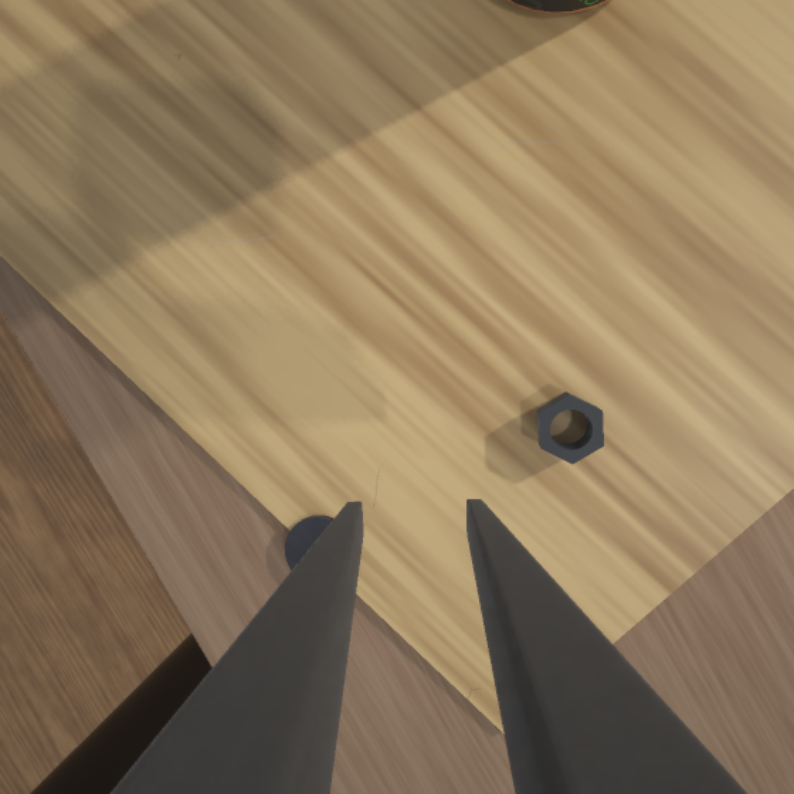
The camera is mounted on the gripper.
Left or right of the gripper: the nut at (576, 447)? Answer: Right
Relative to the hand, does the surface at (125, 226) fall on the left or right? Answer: Left
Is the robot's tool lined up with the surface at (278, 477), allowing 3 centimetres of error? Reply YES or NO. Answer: NO
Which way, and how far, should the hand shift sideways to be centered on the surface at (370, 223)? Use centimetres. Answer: 1.2 centimetres left
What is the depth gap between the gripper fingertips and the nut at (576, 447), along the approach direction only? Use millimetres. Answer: 42 millimetres
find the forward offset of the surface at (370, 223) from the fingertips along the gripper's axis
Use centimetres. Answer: 6.7 centimetres
